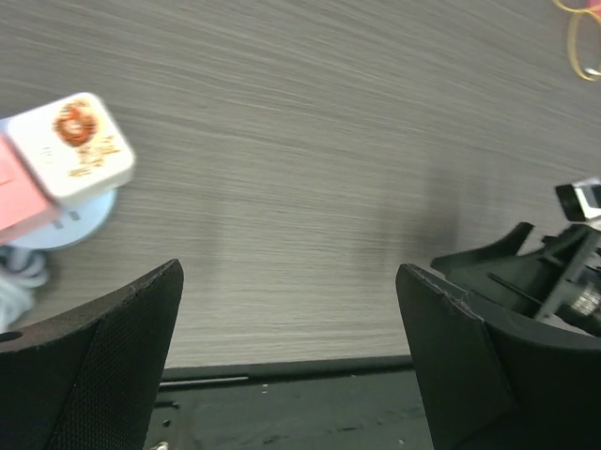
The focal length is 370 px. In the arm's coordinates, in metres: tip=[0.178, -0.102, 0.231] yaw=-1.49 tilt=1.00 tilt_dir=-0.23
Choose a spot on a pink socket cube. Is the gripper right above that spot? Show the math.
Pink socket cube: at (25, 208)
Where the gripper would land: (193, 257)
Gap right in the picture ≈ -0.115 m
Gap up in the picture ≈ 0.033 m
Picture right, in the arm's axes = (cos(yaw), sin(yaw)) = (cos(-1.49), sin(-1.49)) = (0.081, -0.997)
Picture up, in the arm's axes = (-sin(yaw), cos(yaw)) = (0.997, 0.081)
Move = gap right × picture right + gap up × picture up = -0.115 × (0.081, -0.997) + 0.033 × (0.997, 0.081) = (0.024, 0.117) m
Goal = tip + move = (0.178, -0.102) + (0.024, 0.117) = (0.202, 0.015) m
Distance to move = √(0.024² + 0.117²) = 0.119 m
Lined up (within 0.02 m)? 0.119 ≥ 0.02, so no
